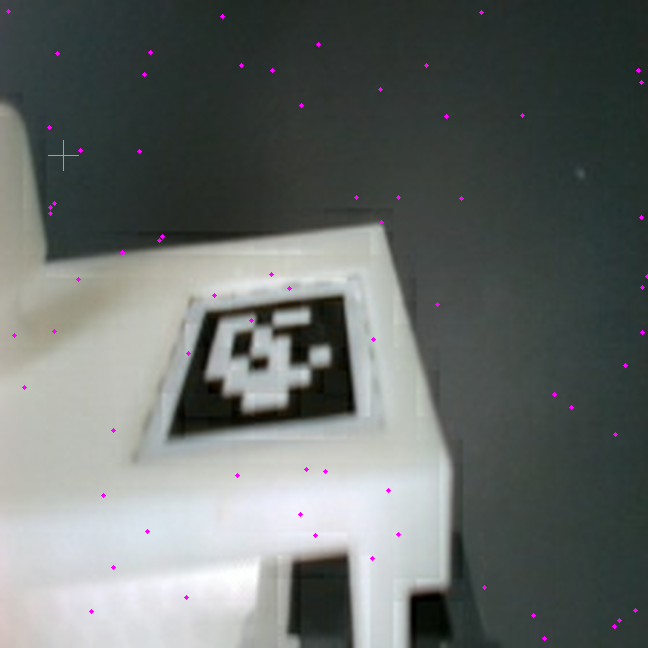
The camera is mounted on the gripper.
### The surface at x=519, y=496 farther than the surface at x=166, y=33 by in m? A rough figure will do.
0.05 metres

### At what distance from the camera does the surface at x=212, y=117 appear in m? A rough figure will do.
0.14 metres

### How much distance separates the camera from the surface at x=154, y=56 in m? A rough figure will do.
0.13 metres

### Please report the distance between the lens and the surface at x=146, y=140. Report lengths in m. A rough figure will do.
0.14 metres

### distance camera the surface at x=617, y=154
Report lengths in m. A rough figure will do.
0.16 metres

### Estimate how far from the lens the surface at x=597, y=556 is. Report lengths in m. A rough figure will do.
0.19 metres

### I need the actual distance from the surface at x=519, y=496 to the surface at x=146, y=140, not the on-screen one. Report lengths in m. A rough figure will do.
0.15 metres

